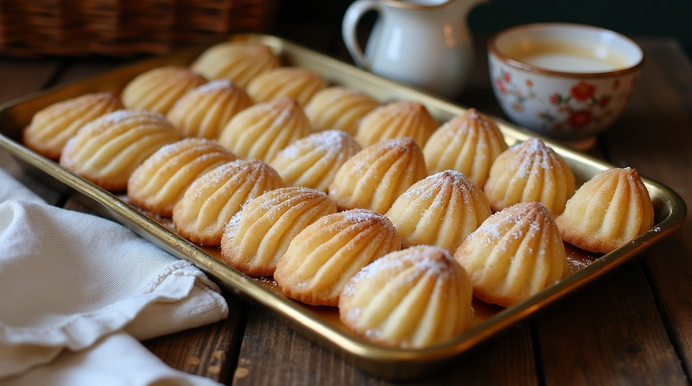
Width-wise, the madeleine cookie at pixel (408, 299) comes in at 5.5 cm.
Measured from the camera, the floral teacup is 59.5 cm away.
The breadth of the floral teacup is about 8.9 cm.
Taking depth into account, the floral teacup at pixel (564, 78) and the madeleine cookie at pixel (408, 299) are 23.5 cm apart.
